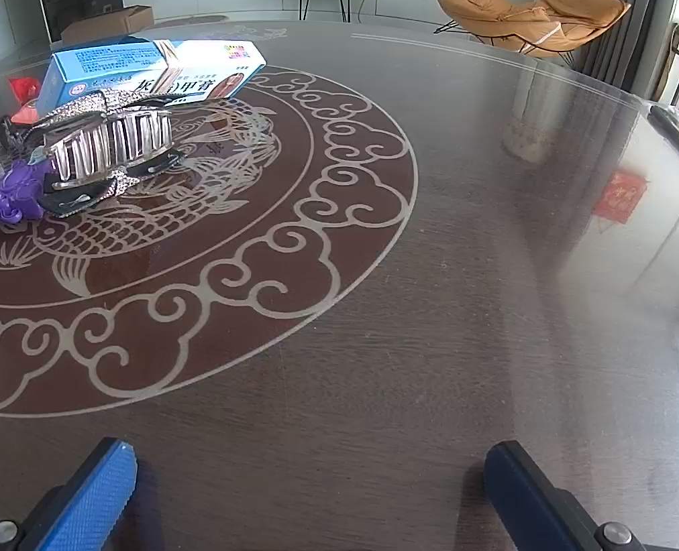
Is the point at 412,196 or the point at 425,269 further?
the point at 412,196

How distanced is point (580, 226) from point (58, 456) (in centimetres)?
25.0

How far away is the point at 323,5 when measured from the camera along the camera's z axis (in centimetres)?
217.1

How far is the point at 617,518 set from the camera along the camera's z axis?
9.4 cm

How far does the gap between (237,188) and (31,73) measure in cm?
48.0

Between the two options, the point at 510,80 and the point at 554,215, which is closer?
the point at 554,215

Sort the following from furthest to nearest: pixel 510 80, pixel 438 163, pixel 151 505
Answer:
pixel 510 80
pixel 438 163
pixel 151 505

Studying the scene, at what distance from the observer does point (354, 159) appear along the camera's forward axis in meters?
0.213

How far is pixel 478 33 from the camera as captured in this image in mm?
1489

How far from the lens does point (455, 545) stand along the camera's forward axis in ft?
0.301

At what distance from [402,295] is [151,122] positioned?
0.147 metres

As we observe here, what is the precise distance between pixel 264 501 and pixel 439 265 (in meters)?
0.110

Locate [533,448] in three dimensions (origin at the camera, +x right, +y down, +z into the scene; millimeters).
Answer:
(62, 52, 112)

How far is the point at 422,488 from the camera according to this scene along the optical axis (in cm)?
10.3

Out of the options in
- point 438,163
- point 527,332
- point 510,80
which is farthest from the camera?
point 510,80

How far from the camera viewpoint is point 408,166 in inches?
8.39

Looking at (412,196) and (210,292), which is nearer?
(210,292)

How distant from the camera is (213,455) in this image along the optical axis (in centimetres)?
10.6

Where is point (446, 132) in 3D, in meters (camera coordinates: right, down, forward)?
(0.068, -0.092, 0.247)

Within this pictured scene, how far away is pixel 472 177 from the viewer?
0.211 metres

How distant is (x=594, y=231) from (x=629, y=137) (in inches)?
8.44

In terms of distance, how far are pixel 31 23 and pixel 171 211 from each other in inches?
171.15

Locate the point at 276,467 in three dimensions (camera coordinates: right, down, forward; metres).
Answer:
(-0.017, 0.053, 0.105)
